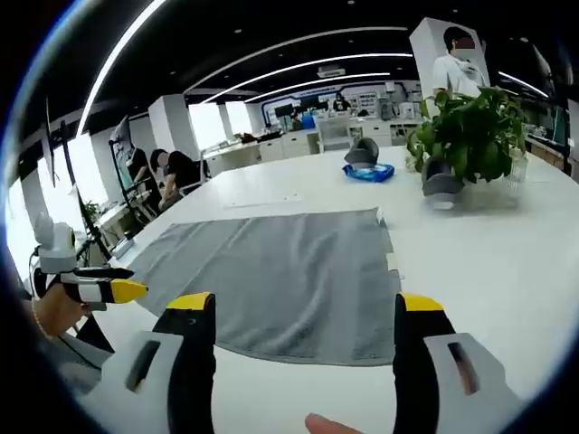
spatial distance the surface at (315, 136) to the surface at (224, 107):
449 centimetres
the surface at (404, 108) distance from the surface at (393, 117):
31 centimetres
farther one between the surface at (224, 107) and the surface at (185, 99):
the surface at (224, 107)
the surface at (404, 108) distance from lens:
272 centimetres
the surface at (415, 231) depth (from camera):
32 centimetres
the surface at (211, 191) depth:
89 centimetres
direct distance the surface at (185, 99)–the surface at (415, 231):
615 centimetres
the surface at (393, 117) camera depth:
282 centimetres
